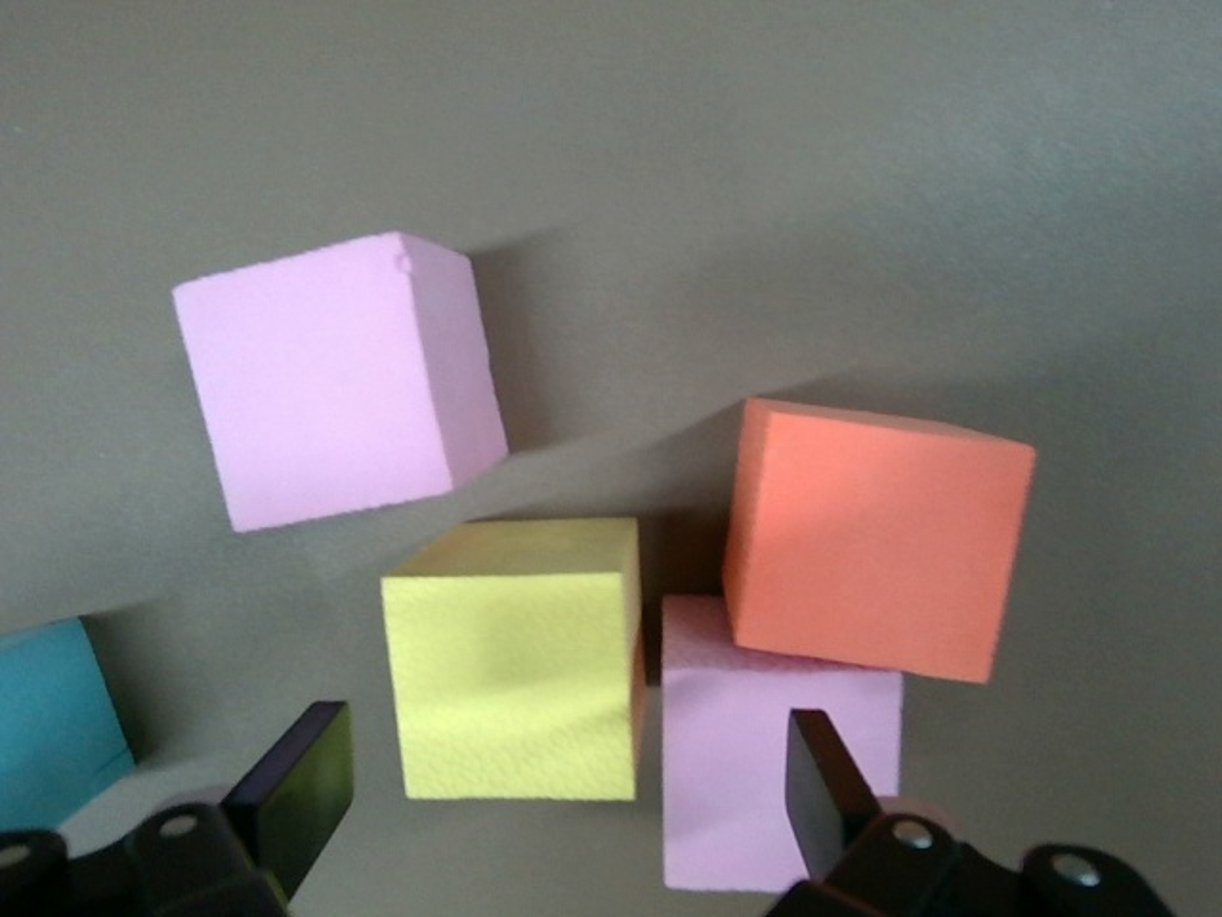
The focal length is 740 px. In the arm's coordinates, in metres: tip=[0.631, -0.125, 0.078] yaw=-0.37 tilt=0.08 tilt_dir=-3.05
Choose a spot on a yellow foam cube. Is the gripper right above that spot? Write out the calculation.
Yellow foam cube: at (510, 616)
Where the gripper would land: (581, 706)
Offset right in the image ≈ -0.017 m
Offset up in the image ≈ 0.024 m
Image right, in the arm's axes = (cos(yaw), sin(yaw)) = (cos(-0.37), sin(-0.37)) = (0.932, -0.362)
Image up, in the arm's axes = (-sin(yaw), cos(yaw)) = (0.362, 0.932)
Move = offset right × image right + offset up × image up = -0.017 × (0.932, -0.362) + 0.024 × (0.362, 0.932) = (-0.007, 0.029) m
Target = tip + move = (0.631, -0.125) + (-0.007, 0.029) = (0.624, -0.096) m
Length of the move = √((-0.007)² + 0.029²) = 0.030 m
Lined up (within 0.02 m)? 0.030 ≥ 0.02, so no
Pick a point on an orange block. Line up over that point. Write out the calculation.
Orange block: at (875, 524)
Where the gripper would land: (581, 706)
Offset right in the image ≈ 0.071 m
Offset up in the image ≈ 0.046 m
Image right, in the arm's axes = (cos(yaw), sin(yaw)) = (cos(-0.37), sin(-0.37)) = (0.932, -0.362)
Image up, in the arm's axes = (-sin(yaw), cos(yaw)) = (0.362, 0.932)
Move = offset right × image right + offset up × image up = 0.071 × (0.932, -0.362) + 0.046 × (0.362, 0.932) = (0.083, 0.017) m
Target = tip + move = (0.631, -0.125) + (0.083, 0.017) = (0.714, -0.108) m
Length of the move = √(0.083² + 0.017²) = 0.085 m
Lined up before moving (within 0.02 m)? 0.085 ≥ 0.02, so no
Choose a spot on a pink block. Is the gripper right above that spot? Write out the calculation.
Pink block: at (337, 358)
Where the gripper would land: (581, 706)
Offset right in the image ≈ -0.057 m
Offset up in the image ≈ 0.087 m
Image right, in the arm's axes = (cos(yaw), sin(yaw)) = (cos(-0.37), sin(-0.37)) = (0.932, -0.362)
Image up, in the arm's axes = (-sin(yaw), cos(yaw)) = (0.362, 0.932)
Move = offset right × image right + offset up × image up = -0.057 × (0.932, -0.362) + 0.087 × (0.362, 0.932) = (-0.022, 0.102) m
Target = tip + move = (0.631, -0.125) + (-0.022, 0.102) = (0.609, -0.023) m
Length of the move = √((-0.022)² + 0.102²) = 0.104 m
Lined up (within 0.02 m)? 0.104 ≥ 0.02, so no
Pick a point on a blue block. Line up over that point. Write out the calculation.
Blue block: at (65, 749)
Where the gripper would land: (581, 706)
Offset right in the image ≈ -0.177 m
Offset up in the image ≈ -0.038 m
Image right, in the arm's axes = (cos(yaw), sin(yaw)) = (cos(-0.37), sin(-0.37)) = (0.932, -0.362)
Image up, in the arm's axes = (-sin(yaw), cos(yaw)) = (0.362, 0.932)
Move = offset right × image right + offset up × image up = -0.177 × (0.932, -0.362) + (-0.038) × (0.362, 0.932) = (-0.179, 0.029) m
Target = tip + move = (0.631, -0.125) + (-0.179, 0.029) = (0.452, -0.096) m
Length of the move = √((-0.179)² + 0.029²) = 0.181 m
Lined up before moving (within 0.02 m)? 0.181 ≥ 0.02, so no
